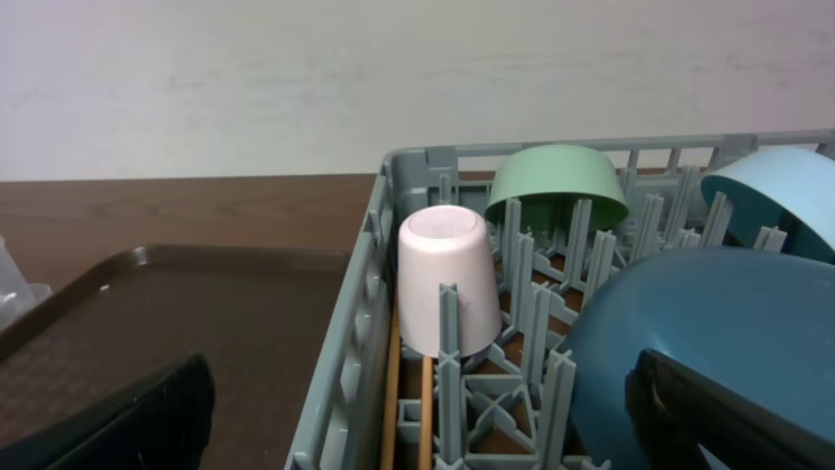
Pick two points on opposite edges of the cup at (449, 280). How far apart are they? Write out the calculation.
True size ≈ 6.4 cm
Edge pixels: (397, 284), (495, 277)
Size in the image = √((495 - 397)² + (284 - 277)²) = 98 px
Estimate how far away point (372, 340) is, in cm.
25.9
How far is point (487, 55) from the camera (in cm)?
53.1
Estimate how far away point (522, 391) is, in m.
0.268
